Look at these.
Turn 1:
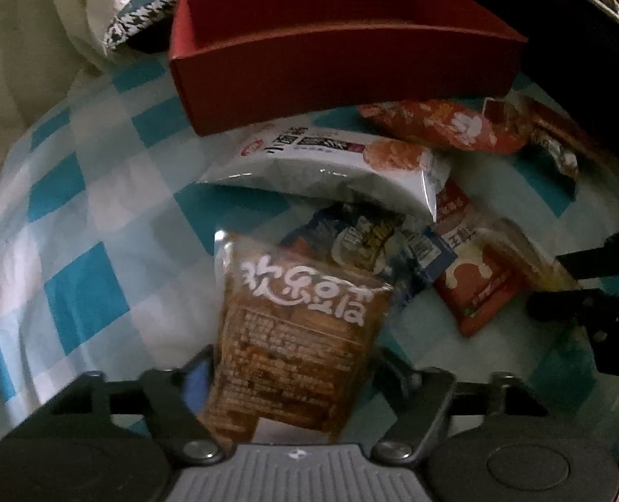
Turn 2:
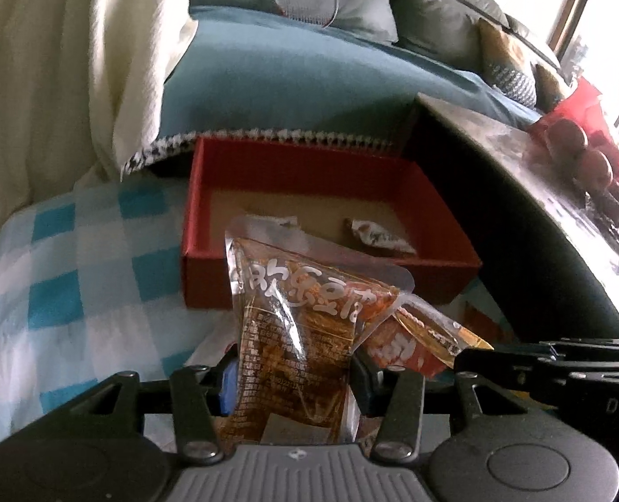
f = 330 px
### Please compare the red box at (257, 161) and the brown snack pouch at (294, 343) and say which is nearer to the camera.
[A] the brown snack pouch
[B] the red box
[A] the brown snack pouch

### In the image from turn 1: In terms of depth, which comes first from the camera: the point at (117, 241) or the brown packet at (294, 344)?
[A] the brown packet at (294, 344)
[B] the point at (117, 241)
[A] the brown packet at (294, 344)

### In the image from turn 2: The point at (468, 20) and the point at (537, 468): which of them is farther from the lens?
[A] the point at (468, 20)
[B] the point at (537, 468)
[A] the point at (468, 20)

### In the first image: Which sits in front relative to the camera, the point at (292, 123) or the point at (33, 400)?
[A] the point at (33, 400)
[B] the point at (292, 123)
[A] the point at (33, 400)

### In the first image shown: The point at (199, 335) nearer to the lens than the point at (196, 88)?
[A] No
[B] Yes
[B] Yes

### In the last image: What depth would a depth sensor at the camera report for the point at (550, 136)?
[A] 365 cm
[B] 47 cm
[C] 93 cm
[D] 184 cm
[B] 47 cm

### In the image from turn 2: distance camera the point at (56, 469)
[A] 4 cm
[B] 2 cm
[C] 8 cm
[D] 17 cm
[A] 4 cm

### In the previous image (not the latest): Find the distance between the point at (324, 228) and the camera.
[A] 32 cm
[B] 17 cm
[B] 17 cm

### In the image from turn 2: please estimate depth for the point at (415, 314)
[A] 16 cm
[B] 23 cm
[A] 16 cm

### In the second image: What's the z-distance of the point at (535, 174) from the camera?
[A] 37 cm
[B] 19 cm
[A] 37 cm

